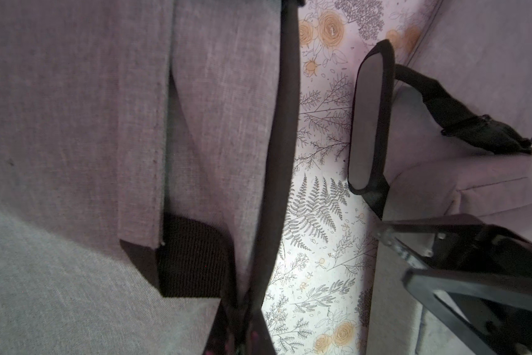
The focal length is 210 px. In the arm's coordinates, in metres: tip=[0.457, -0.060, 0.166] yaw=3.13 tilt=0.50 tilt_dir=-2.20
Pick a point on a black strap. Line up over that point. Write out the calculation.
Black strap: pixel (486, 133)
Spot straight below the gripper: (205, 210)
Error right in the picture ≈ 0.347 m
Error up in the picture ≈ 0.082 m
Picture right, in the arm's axes = (cos(yaw), sin(yaw)) = (cos(3.13), sin(3.13)) = (-1.000, 0.012)
Picture up, in the arm's axes = (-sin(yaw), cos(yaw)) = (-0.012, -1.000)
Move = error right × picture right + error up × picture up = 0.347 × (-1.000, 0.012) + 0.082 × (-0.012, -1.000) = (-0.348, -0.078) m
Goal = tip + move = (0.457, -0.060) + (-0.348, -0.078) = (0.109, -0.138) m
Length of the move = √((-0.348)² + (-0.078)²) = 0.357 m
Lined up already (within 0.02 m)? 0.357 ≥ 0.02, so no
